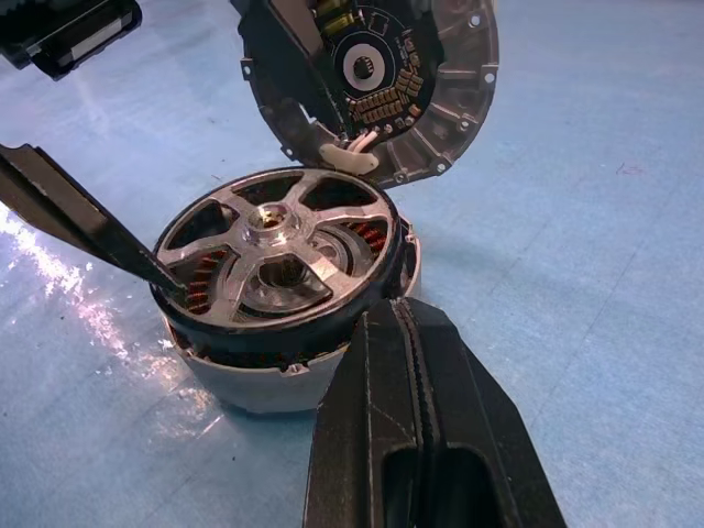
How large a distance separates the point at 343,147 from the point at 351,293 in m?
0.074

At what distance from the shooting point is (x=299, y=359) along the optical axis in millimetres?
132

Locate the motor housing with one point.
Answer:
(276,381)

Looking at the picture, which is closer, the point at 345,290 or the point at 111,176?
the point at 345,290

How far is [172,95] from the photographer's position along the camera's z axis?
42.0cm

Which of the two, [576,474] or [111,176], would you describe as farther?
[111,176]

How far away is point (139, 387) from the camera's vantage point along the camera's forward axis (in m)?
0.181

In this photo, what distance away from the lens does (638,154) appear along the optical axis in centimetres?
26.7

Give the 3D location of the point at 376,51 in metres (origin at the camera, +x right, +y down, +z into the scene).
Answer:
(0.011, -0.075, 0.151)

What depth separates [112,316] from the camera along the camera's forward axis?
21.3 cm

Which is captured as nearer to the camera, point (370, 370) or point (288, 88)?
point (370, 370)

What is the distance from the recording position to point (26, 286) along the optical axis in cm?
24.1

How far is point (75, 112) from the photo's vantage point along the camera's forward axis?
42.4 centimetres

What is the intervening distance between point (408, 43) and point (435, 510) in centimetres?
13.9

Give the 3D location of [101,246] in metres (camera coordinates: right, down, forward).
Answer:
(-0.071, -0.005, 0.125)

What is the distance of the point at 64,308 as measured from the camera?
22.3cm

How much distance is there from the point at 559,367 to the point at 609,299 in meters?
0.046

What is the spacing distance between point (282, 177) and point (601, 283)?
149mm
